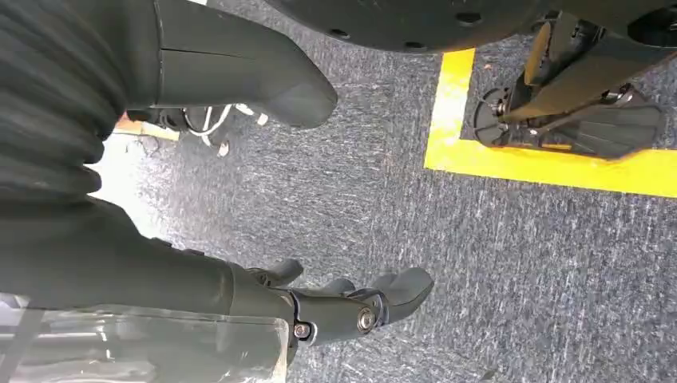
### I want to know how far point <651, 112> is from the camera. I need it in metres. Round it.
0.45 m

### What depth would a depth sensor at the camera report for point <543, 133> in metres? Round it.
0.50 m

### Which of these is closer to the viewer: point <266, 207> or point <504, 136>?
point <504, 136>

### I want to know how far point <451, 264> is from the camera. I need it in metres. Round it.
0.62 m

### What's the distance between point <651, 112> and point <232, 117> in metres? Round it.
0.95 m

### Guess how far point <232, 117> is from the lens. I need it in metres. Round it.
1.05 m

